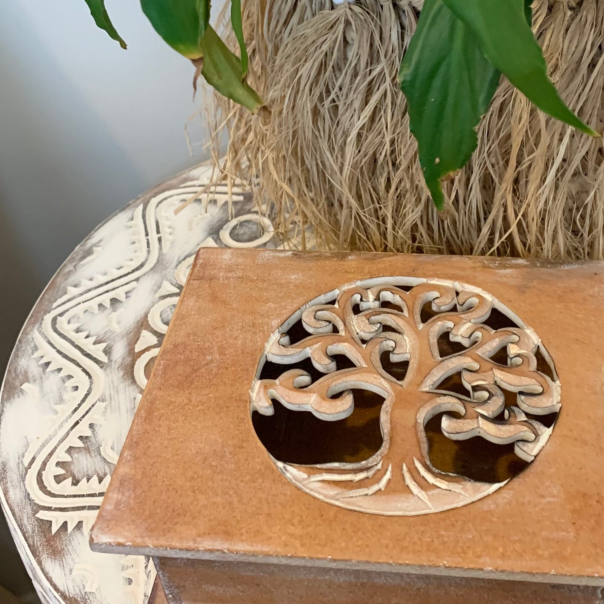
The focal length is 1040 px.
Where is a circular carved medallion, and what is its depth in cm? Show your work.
Position in the image: (405, 397)
Edges: (251, 402), (558, 390)
Span in the image = √((558 - 251)² + (402 - 390)²) = 307 px
Real span ≈ 12.7 cm
Depth = focal length · real span / span in the image = 1040 · 12.7 / 307 = 43.0 cm
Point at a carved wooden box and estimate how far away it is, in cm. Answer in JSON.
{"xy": [413, 468], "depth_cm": 39.1}
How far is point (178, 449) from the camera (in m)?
0.392
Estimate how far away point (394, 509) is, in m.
0.377
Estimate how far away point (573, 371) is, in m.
0.418
